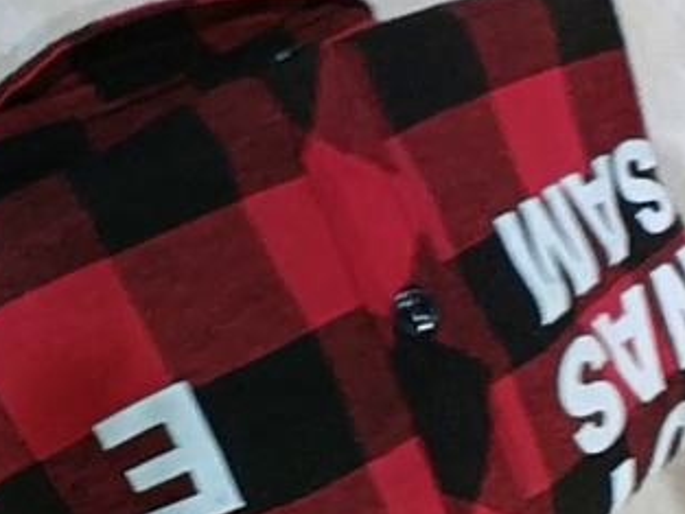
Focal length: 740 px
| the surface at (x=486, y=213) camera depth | 8.6in |
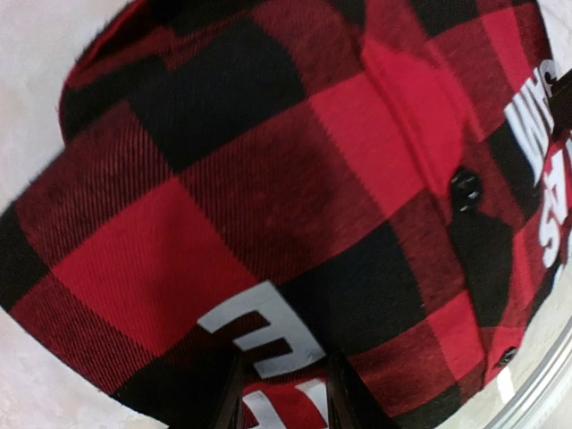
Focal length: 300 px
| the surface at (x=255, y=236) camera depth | 3.8in |
